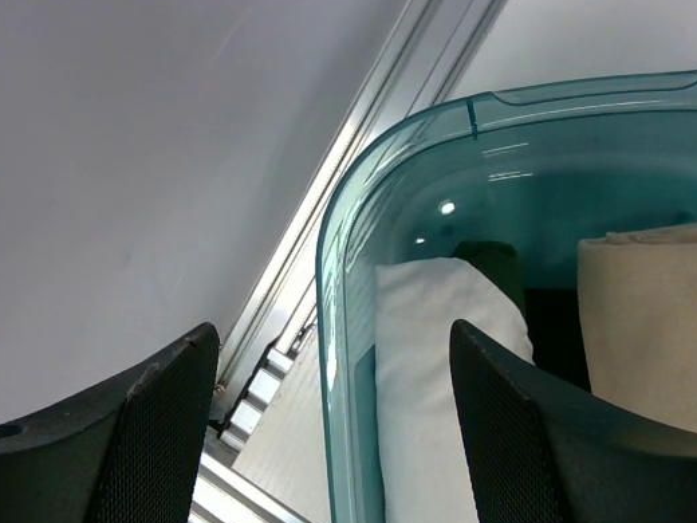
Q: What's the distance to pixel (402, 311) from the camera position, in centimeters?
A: 26.0 centimeters
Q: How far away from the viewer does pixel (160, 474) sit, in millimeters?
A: 98 millimeters
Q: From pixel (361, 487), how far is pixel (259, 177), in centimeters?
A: 16.8 centimeters
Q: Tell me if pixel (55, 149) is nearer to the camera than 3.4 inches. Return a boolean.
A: False
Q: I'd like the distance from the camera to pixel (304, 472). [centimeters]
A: 37.1 centimeters
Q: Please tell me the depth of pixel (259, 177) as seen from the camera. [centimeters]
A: 25.7 centimeters
